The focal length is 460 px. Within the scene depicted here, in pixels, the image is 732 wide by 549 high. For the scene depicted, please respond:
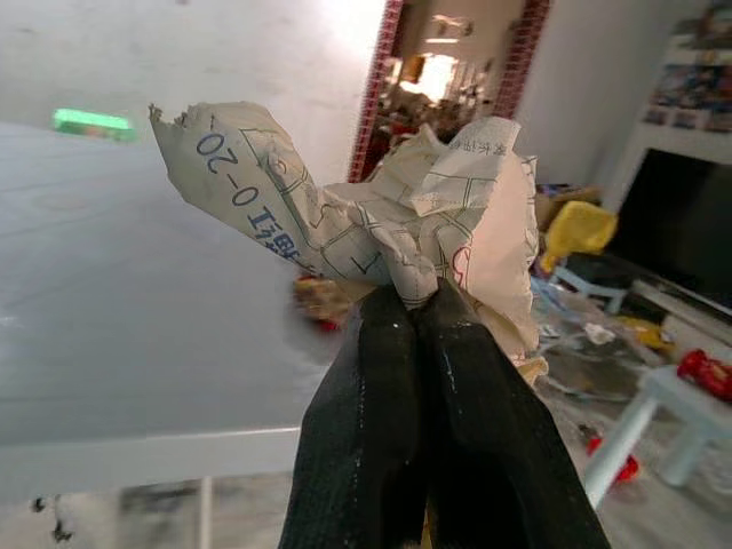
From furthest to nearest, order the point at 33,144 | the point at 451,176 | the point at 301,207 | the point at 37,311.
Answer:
the point at 33,144 > the point at 37,311 > the point at 451,176 > the point at 301,207

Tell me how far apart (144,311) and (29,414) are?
13.2 centimetres

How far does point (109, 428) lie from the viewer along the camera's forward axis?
0.253 m

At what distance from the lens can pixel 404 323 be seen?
0.241 feet

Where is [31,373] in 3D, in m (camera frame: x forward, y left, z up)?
(0.283, 0.203, -0.063)

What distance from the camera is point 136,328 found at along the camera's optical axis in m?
0.352

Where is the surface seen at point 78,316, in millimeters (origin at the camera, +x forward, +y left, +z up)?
(350, 216, -35)

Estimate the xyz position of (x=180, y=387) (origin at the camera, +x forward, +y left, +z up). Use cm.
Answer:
(29.9, 11.9, -7.5)

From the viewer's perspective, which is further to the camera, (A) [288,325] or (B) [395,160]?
(A) [288,325]

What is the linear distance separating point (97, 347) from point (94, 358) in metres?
0.015

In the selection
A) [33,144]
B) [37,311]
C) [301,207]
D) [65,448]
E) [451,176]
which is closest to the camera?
[301,207]

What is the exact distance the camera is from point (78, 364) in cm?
30.0

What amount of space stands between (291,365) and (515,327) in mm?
253

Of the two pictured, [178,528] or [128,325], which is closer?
[128,325]

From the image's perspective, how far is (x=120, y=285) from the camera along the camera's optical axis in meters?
0.408

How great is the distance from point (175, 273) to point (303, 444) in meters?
0.421

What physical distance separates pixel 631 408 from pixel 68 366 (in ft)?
4.101

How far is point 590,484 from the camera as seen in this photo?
4.005 feet

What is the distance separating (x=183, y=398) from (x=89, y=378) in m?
0.060

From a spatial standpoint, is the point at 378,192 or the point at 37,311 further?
the point at 37,311

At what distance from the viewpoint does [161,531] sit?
0.954 meters

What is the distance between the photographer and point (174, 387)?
29.8cm

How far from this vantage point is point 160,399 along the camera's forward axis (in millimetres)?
285
